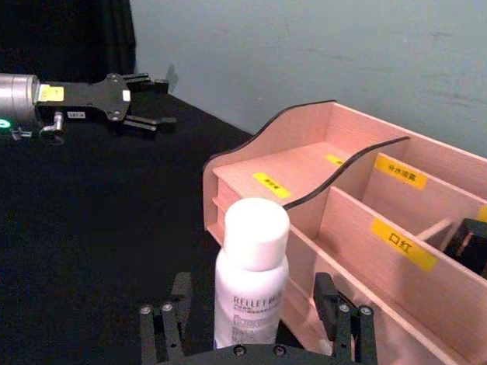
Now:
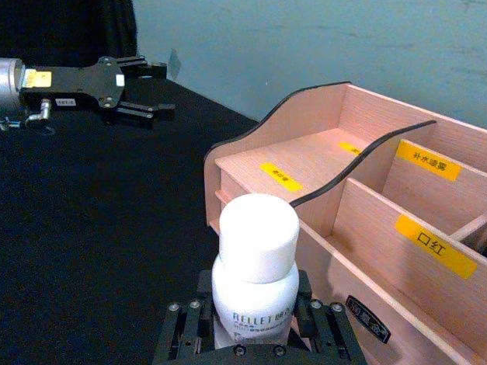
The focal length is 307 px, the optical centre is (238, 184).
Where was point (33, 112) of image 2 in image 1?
[47, 123]
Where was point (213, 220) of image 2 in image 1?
[210, 225]
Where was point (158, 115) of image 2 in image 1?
[160, 128]
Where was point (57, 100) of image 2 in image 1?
[68, 113]
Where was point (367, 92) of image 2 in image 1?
[350, 110]
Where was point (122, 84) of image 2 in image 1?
[128, 99]
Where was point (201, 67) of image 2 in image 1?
[198, 81]
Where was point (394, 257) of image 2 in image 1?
[371, 255]
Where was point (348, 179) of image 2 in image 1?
[331, 187]
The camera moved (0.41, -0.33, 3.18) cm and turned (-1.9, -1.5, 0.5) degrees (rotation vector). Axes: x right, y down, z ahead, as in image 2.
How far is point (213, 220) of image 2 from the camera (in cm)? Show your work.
In image 1: (210, 225)
Lens distortion: small
Without the rotation = (210, 225) rotated by (1.9, 1.5, -0.5) degrees = (218, 215)
Disparity in x = 218 − 213 = 5 px, too small to triangulate
Estimated depth ≈ 33.9 cm
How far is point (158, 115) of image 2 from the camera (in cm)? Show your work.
In image 1: (160, 128)
Lens distortion: small
Without the rotation = (160, 128) rotated by (1.9, 1.5, -0.5) degrees = (167, 118)
Disparity in x = 167 − 158 = 9 px, too small to triangulate
Estimated depth ≈ 33.0 cm
